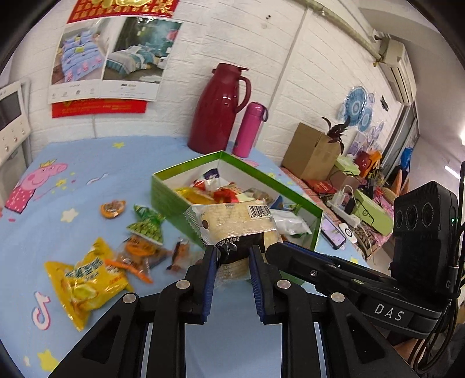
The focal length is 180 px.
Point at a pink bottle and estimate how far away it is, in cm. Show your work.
Pixel: (249, 130)
Opposite edges: (239, 126), (258, 133)
Apparent size = √((258 − 239)² + (133 − 126)²) = 20 px
Actual size ≈ 6.5 cm
Distance = focal length × actual size ÷ apparent size = 180 × 6.5 ÷ 20 = 58.5 cm
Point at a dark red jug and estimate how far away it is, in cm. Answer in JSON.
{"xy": [218, 110], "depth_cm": 48.6}
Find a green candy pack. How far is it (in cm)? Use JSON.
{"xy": [146, 225], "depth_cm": 24.0}
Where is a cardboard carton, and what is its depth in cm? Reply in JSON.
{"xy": [311, 151], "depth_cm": 75.5}
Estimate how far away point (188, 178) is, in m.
0.372
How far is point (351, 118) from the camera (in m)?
0.910
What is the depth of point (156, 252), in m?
0.214
